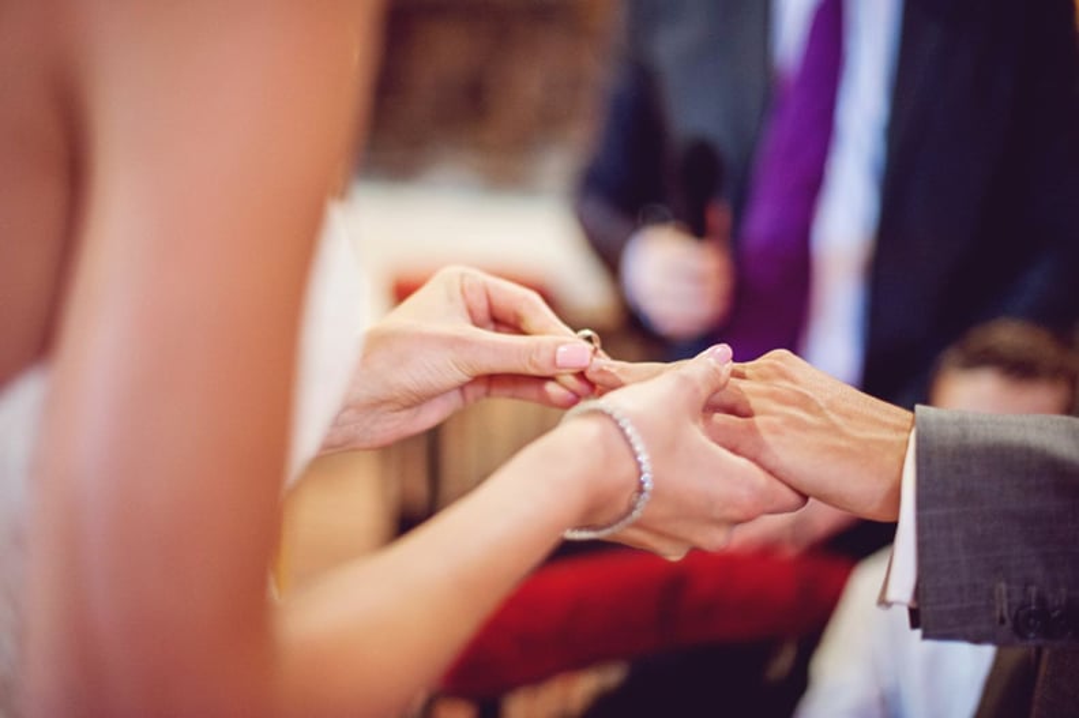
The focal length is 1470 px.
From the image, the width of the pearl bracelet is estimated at 6.1 cm.
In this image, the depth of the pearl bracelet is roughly 71.8 cm.
